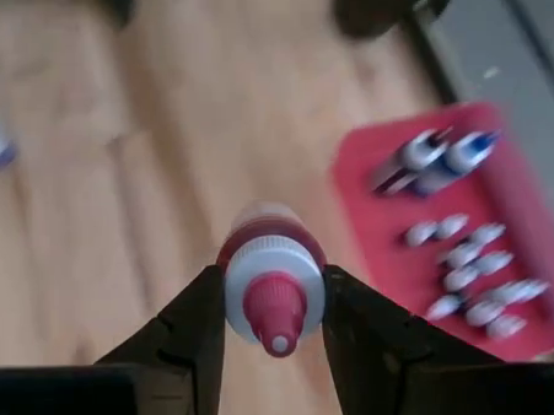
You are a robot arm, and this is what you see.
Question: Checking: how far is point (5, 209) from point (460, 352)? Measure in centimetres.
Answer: 43.6 centimetres

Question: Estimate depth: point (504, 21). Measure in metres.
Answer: 1.796 metres

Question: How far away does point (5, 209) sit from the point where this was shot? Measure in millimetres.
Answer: 377 millimetres

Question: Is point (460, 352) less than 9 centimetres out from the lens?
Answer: yes

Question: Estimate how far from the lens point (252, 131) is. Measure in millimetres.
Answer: 460 millimetres

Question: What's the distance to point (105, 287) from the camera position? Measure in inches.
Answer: 14.8 inches

